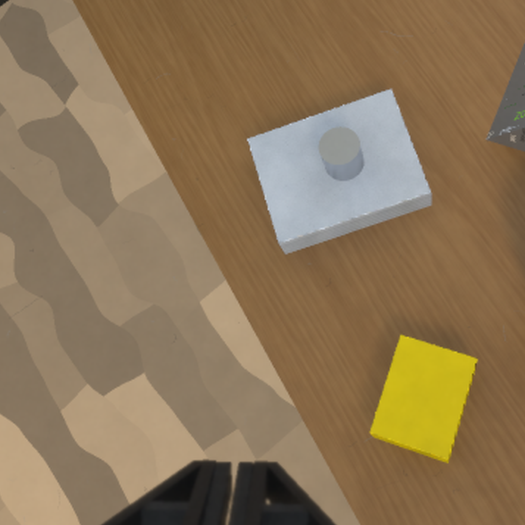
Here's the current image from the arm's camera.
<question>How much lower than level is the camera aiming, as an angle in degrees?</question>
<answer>69</answer>
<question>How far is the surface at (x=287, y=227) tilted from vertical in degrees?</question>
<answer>90</answer>
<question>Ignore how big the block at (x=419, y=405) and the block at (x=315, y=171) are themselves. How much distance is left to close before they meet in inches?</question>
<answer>2.8</answer>
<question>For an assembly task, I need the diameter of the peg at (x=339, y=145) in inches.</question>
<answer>0.9</answer>
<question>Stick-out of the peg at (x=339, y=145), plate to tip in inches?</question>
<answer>0.9</answer>
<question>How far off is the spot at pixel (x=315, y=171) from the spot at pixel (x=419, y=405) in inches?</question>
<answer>5.7</answer>
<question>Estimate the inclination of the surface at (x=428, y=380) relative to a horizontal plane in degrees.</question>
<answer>0</answer>
